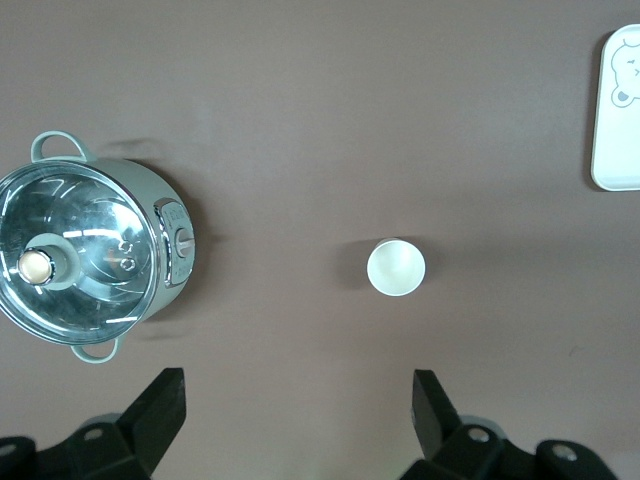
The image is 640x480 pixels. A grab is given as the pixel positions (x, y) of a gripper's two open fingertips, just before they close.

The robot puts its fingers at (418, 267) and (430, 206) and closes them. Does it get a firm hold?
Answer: No

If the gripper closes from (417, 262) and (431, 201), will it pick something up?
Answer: No

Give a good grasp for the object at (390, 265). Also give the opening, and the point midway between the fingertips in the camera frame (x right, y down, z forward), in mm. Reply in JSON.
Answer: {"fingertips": [[364, 276], [421, 248]], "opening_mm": 90, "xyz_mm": [100, 26, 554]}

